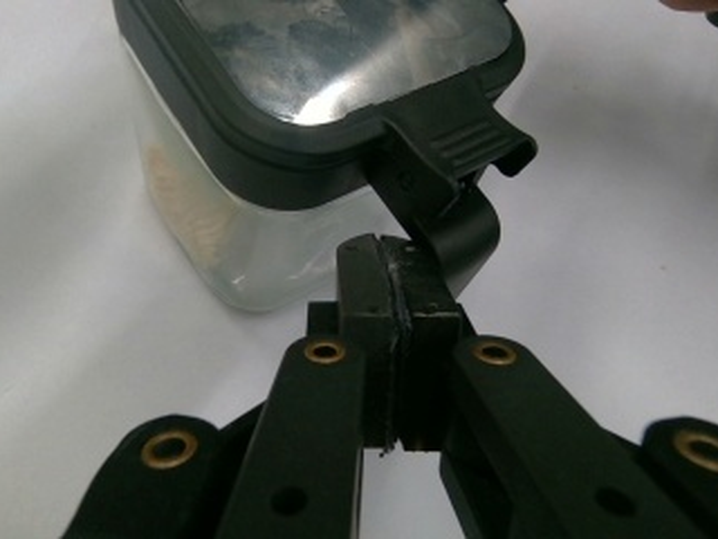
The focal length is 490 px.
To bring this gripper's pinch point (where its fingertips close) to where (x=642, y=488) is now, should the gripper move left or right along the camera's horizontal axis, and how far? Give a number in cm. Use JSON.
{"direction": "right", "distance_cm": 2.6}

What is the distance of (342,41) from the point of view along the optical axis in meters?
0.101

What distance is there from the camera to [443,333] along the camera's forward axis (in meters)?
0.079

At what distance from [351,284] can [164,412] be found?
8.2cm

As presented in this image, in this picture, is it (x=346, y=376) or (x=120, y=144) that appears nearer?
(x=346, y=376)

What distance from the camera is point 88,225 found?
0.153 meters

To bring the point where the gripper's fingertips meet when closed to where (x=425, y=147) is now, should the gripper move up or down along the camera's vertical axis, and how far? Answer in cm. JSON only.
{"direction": "up", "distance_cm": 2.5}

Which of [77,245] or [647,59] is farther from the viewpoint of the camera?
[647,59]

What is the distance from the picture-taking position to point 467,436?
7.6cm

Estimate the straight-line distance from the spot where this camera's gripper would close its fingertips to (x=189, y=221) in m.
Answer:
0.063

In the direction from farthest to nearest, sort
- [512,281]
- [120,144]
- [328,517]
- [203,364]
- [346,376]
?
[512,281]
[120,144]
[203,364]
[346,376]
[328,517]

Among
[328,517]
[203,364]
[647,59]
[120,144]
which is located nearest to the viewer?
[328,517]

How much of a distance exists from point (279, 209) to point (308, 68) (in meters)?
0.029

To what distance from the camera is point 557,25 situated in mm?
268

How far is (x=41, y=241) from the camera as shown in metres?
0.146

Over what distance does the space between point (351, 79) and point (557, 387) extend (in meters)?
0.068

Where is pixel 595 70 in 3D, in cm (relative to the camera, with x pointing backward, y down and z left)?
(-26.0, -10.4, -12.3)

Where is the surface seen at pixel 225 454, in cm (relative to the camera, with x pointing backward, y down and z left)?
(-6.1, 2.4, 1.7)

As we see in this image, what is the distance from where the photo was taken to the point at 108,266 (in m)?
0.149

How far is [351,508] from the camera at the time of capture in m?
0.048

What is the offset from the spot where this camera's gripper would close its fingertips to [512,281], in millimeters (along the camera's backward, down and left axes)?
(-79, 3, -56)

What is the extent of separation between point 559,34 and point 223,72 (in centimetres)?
23.7

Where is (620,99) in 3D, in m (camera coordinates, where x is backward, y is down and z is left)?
(-0.256, -0.087, -0.133)

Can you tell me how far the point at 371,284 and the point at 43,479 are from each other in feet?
0.343

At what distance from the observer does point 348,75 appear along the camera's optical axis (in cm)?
9.8

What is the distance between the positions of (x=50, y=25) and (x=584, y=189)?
0.231m
